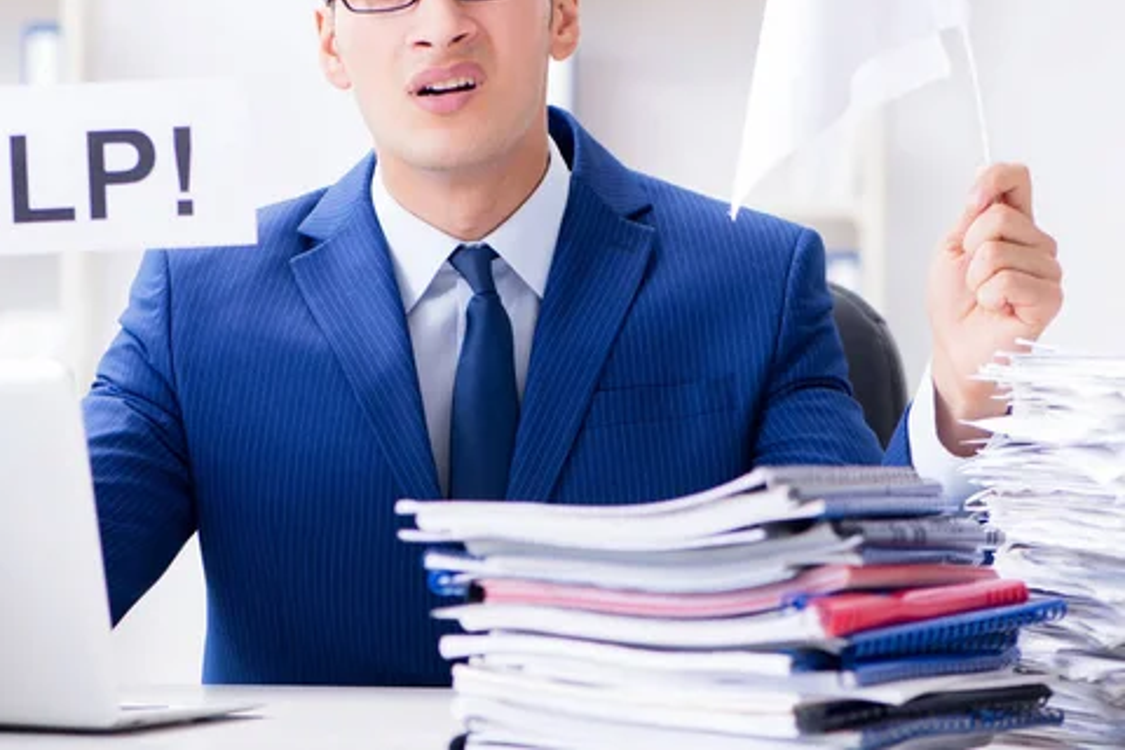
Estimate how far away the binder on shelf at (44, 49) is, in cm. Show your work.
Edges: (42, 21), (41, 85)
Actual span ≈ 13.1 cm
Span in the image = √((42 - 41)² + (85 - 21)²) = 64 px
Focal length ≈ 1910 px
Depth = focal length · actual span / span in the image = 1910 · 13.1 / 64 = 391.0 cm
